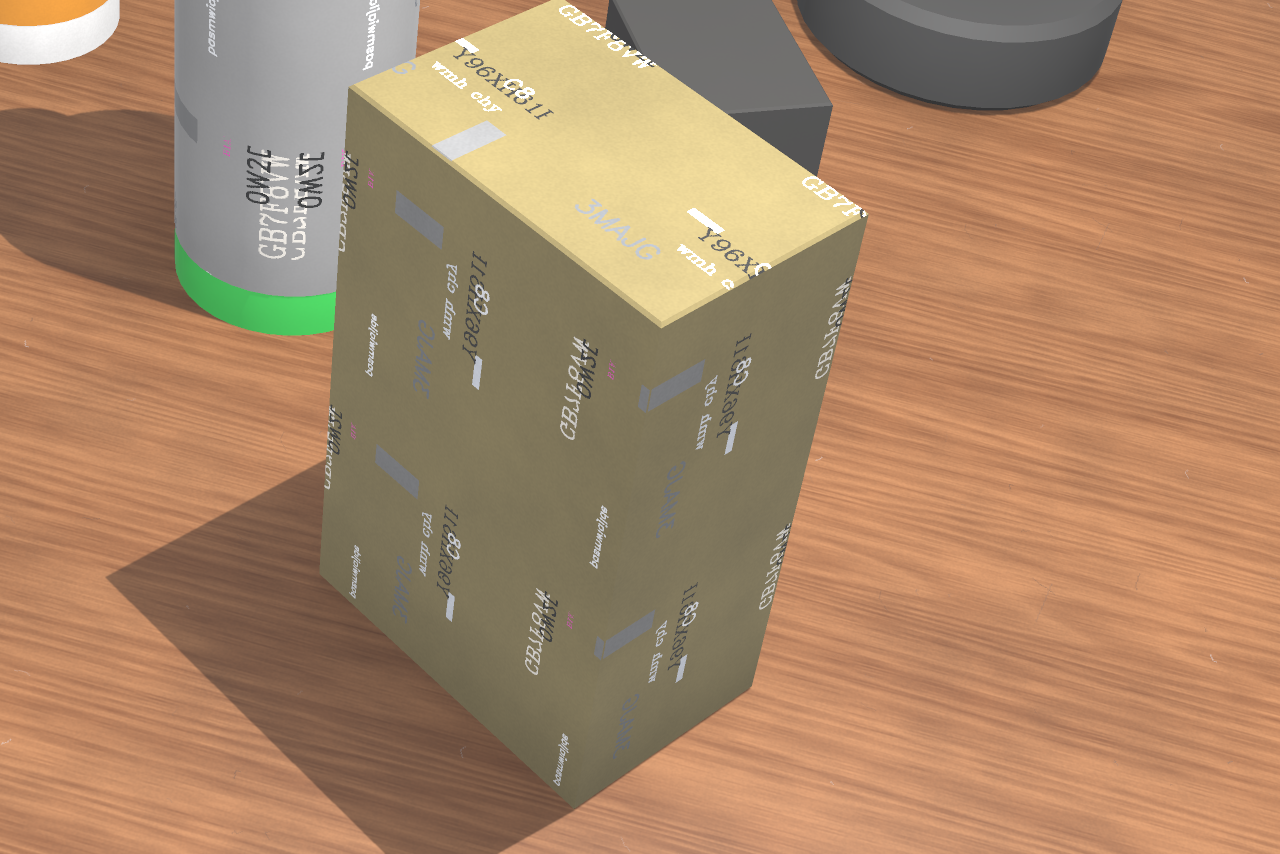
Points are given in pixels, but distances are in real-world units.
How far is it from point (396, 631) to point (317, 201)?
12.9 cm

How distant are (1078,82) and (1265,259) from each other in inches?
3.77

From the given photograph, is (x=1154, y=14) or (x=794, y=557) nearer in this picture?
(x=794, y=557)

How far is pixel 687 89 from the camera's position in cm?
55.1

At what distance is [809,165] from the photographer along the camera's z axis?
28.53 inches

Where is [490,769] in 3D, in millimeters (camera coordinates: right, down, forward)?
(-37, 85, 604)

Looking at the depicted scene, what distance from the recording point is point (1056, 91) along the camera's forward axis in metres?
0.840

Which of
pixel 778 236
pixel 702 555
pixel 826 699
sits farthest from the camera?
pixel 826 699

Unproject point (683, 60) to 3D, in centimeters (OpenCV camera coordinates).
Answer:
(1.3, -10.7, 71.6)

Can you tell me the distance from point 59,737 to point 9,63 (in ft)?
0.915

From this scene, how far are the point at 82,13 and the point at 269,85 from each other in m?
0.162

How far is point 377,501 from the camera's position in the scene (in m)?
0.604

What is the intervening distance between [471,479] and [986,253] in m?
0.269

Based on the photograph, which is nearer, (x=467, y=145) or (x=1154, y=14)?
(x=467, y=145)

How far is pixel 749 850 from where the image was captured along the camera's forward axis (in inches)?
23.49

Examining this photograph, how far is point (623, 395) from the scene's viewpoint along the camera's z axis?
20.09 inches

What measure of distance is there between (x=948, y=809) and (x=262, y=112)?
0.844 ft

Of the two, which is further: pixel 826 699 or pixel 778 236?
pixel 826 699

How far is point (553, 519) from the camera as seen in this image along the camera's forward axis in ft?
1.803

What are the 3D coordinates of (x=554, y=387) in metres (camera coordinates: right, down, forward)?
(-0.018, -0.009, 0.527)

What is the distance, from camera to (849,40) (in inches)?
32.89

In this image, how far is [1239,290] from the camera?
0.784 m

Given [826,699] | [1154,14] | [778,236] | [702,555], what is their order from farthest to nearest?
[1154,14], [826,699], [702,555], [778,236]
